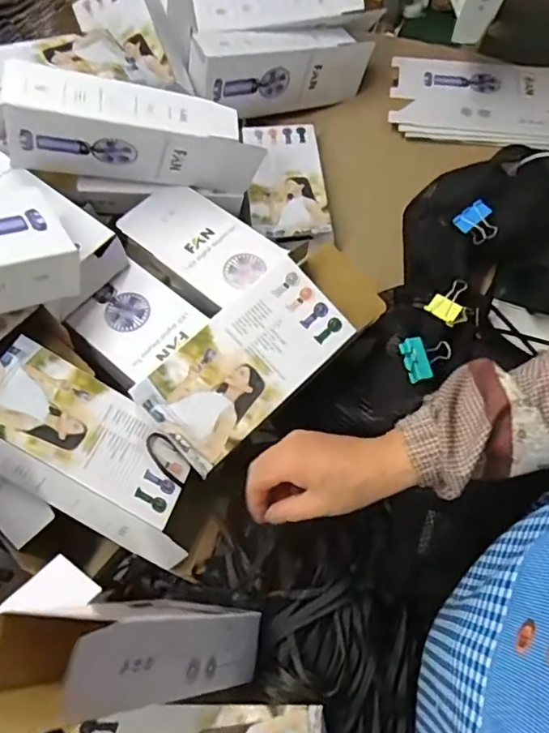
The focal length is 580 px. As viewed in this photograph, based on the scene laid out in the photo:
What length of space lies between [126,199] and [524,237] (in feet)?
1.570

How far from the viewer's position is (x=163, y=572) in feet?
1.744

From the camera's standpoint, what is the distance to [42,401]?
49.4cm

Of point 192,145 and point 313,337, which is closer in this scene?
point 313,337

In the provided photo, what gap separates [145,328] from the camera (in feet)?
1.925

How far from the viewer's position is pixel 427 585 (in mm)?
521

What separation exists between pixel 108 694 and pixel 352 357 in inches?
16.09

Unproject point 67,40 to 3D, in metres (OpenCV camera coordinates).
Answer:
(-0.239, -0.377, 0.676)

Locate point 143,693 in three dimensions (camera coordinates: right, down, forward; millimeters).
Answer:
(-80, 200, 358)

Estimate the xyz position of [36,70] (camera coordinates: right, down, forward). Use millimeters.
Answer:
(-221, -275, 545)

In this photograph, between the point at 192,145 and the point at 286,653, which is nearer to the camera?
the point at 286,653

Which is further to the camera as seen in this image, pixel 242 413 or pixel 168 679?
pixel 242 413

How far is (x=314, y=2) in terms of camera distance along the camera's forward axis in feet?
2.458

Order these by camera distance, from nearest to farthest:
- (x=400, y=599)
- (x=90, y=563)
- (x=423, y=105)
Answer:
1. (x=400, y=599)
2. (x=90, y=563)
3. (x=423, y=105)

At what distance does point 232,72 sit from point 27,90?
299 millimetres

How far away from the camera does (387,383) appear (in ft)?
1.935

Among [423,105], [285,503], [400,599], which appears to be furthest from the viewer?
[423,105]

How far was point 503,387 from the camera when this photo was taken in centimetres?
39.9

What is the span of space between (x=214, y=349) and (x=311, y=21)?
1.686 ft

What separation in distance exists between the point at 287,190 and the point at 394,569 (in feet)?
1.531

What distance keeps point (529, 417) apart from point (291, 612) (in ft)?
0.821

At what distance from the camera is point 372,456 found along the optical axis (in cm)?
43.0

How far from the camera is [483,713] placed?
29.6cm
